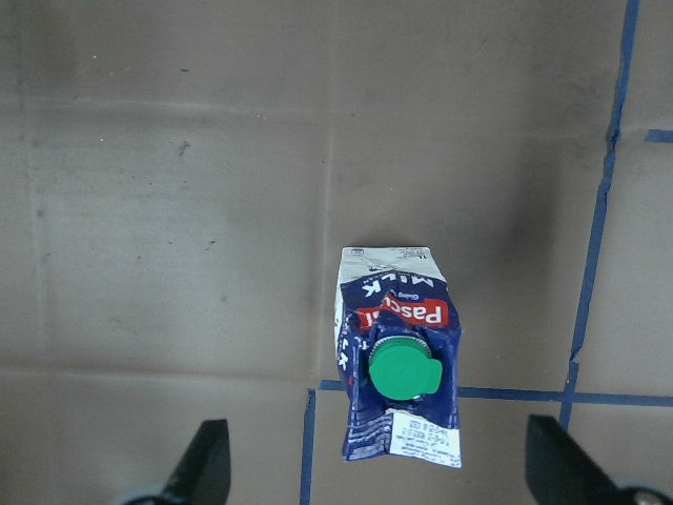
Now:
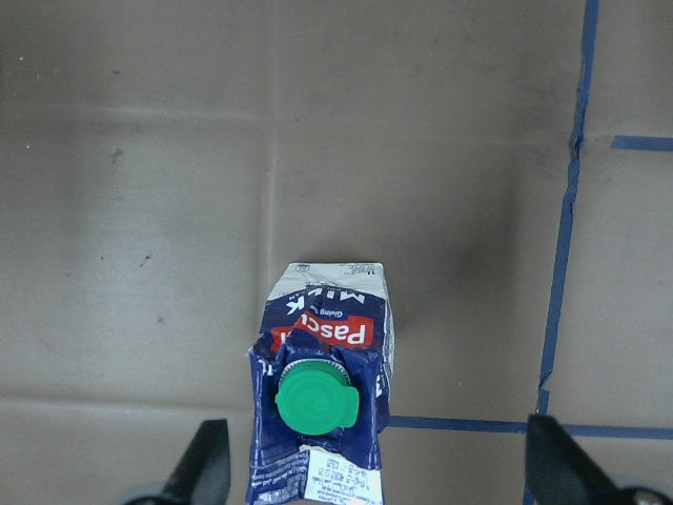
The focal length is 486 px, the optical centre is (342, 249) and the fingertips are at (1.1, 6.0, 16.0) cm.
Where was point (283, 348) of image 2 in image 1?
[375, 327]
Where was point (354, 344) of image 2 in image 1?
[432, 323]
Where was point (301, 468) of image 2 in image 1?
[385, 428]
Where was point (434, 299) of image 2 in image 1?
[476, 280]
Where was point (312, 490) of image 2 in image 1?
[397, 446]
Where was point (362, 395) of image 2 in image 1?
[444, 366]
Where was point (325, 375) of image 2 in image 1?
[412, 350]
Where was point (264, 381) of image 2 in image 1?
[360, 354]
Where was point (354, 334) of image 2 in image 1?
[431, 314]
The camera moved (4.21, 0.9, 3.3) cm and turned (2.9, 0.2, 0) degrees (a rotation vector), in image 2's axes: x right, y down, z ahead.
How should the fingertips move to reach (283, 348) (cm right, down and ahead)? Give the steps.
Match in image 1: (375, 327)
Lens distortion: small
Without the rotation = (375, 327) rotated by (-2.9, -0.2, 0) degrees = (374, 352)
Parallax in x = 374 - 283 = 91 px
Pixels from centre = 374 - 342 = 32 px
Depth = (focal length × move right - pixels from centre × move ahead) / parallax = (486 × 4.21 - 32 × 3.3) / 91 = (2046.06 - 105.6) / 91 = 1940.46 / 91 = 21.3 cm
Right of the camera = (x - centre x) × depth / focal length = (283 - 342) × 21.3 / 486 = -2.6 cm
Down from the camera = (y - centre y) × depth / focal length = (348 - 249) × 21.3 / 486 = 4.3 cm
Offset = (right, down, depth) - fingertips = (-2.6, 4.3, 21.3) - (1.1, 6.0, 16.0) = (-3.7, -1.7, 5.3) cm
Between the fingers? no
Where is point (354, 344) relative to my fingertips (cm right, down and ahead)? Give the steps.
Match in image 1: (432, 323)
Lens distortion: small
Without the rotation = (432, 323) rotated by (-2.9, -0.2, 0) degrees = (431, 348)
Parallax in x = 431 - 354 = 77 px
Pixels from centre = 431 - 342 = 89 px
Depth = (focal length × move right - pixels from centre × move ahead) / parallax = (486 × 4.21 - 89 × 3.3) / 77 = (2046.06 - 293.7) / 77 = 1752.36 / 77 = 22.8 cm
Right of the camera = (x - centre x) × depth / focal length = (354 - 342) × 22.8 / 486 = 0.6 cm
Down from the camera = (y - centre y) × depth / focal length = (344 - 249) × 22.8 / 486 = 4.5 cm
Offset = (right, down, depth) - fingertips = (0.6, 4.5, 22.8) - (1.1, 6.0, 16.0) = (-0.5, -1.5, 6.8) cm
Between the fingers? no
